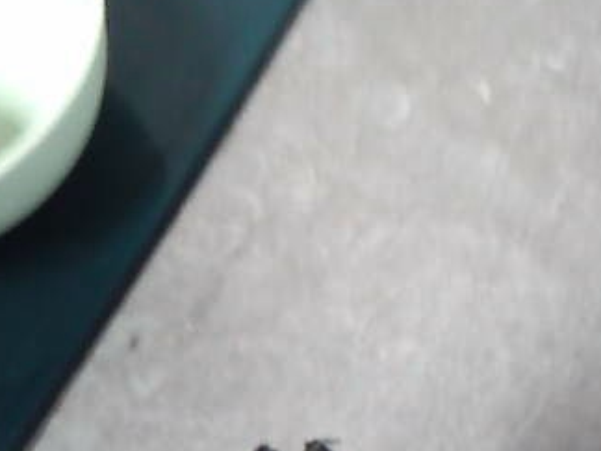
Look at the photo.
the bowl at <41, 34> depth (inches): 10.6
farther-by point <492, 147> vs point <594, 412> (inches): 1.7
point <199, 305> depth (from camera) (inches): 10.1
